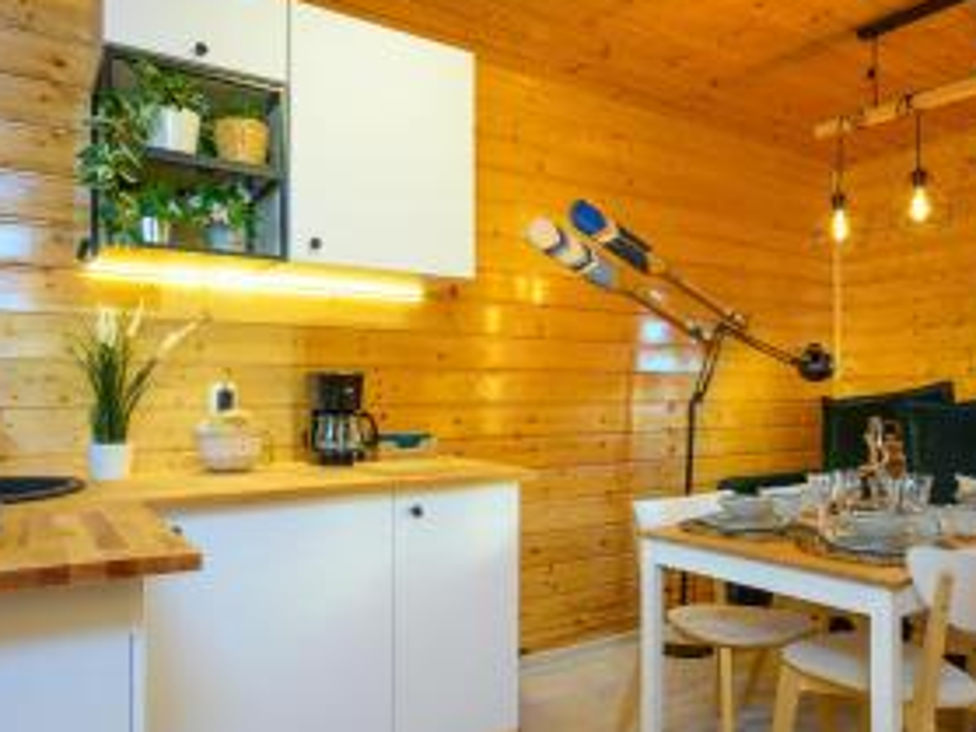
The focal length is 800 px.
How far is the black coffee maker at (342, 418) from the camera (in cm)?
249.6
